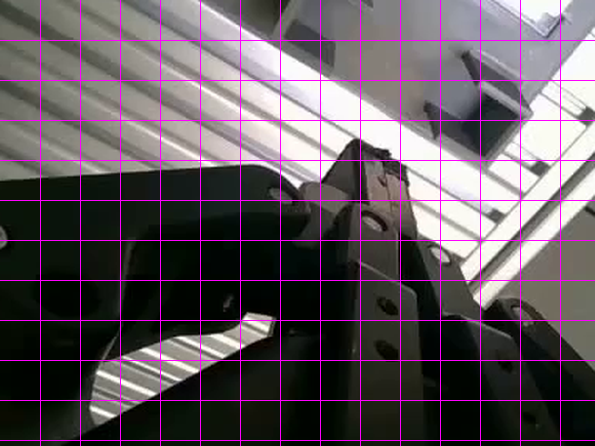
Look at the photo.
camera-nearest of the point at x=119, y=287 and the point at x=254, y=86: the point at x=119, y=287
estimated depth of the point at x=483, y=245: 38 cm
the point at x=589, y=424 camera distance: 9 cm
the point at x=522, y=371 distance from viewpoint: 9 cm
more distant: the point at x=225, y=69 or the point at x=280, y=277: the point at x=225, y=69
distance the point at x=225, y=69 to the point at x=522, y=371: 27 cm
